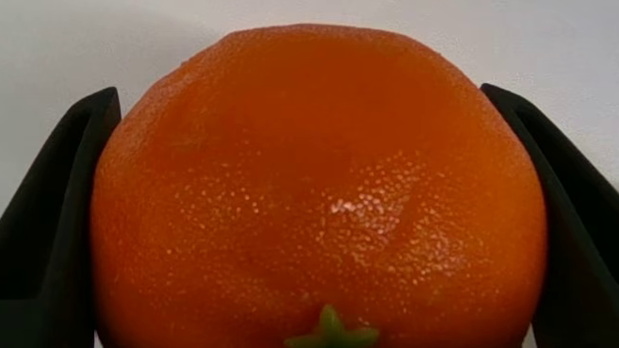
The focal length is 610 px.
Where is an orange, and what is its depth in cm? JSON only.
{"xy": [319, 240], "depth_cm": 7.0}
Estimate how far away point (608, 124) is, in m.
0.152
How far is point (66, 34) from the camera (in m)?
0.161
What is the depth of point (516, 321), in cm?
7.9
